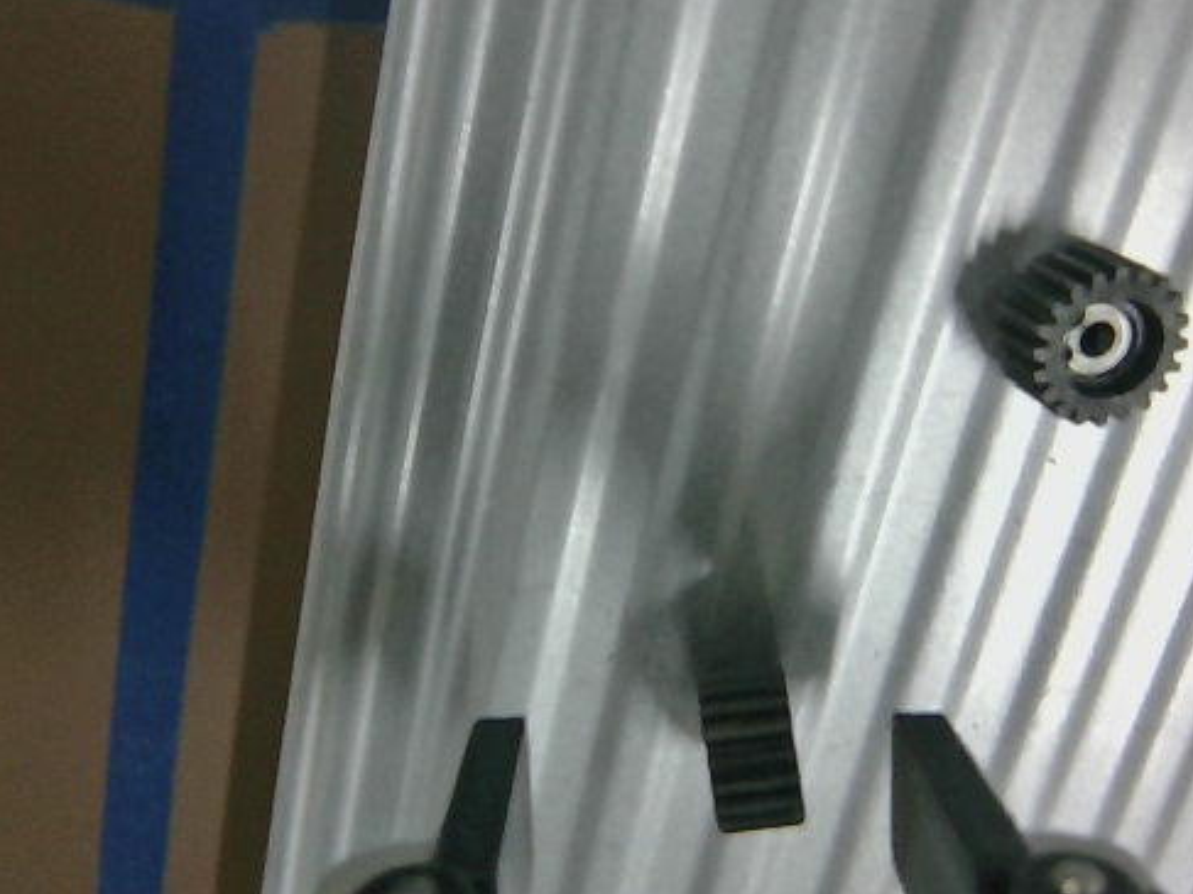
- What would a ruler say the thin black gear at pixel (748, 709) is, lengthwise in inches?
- Approximately 0.7 inches
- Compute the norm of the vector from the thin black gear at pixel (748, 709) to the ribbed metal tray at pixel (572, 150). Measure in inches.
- Approximately 3.1 inches
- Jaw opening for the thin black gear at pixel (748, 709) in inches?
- Approximately 0.4 inches
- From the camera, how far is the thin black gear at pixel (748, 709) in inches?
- Approximately 6.0 inches
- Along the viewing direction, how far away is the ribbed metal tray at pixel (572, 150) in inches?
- Approximately 5.6 inches
